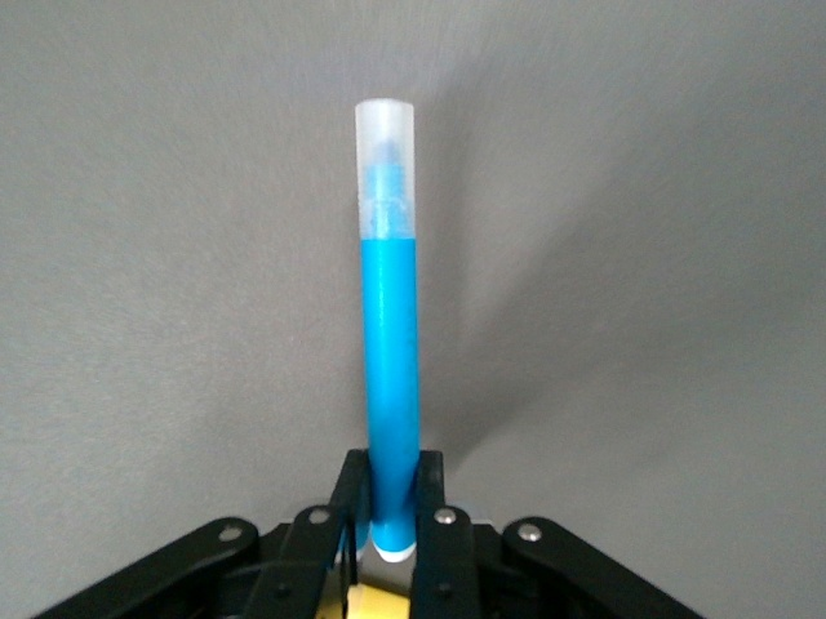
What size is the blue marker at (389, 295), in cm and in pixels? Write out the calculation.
Physical span ≈ 13.4 cm
Edge pixels: (384, 99), (396, 561)
Span in the image = √((396 − 384)² + (561 − 99)²) = 462 px
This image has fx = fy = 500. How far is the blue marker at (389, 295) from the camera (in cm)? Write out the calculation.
Depth = focal length × physical span ÷ span in the image = 500 × 13.4 ÷ 462 = 14.5 cm
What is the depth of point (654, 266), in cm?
18.3
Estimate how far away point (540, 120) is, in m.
0.17
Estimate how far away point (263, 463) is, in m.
0.19
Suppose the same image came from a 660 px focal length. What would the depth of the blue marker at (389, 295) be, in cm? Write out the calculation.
Depth = focal length × physical span ÷ span in the image = 660 × 13.4 ÷ 462 = 19.1 cm
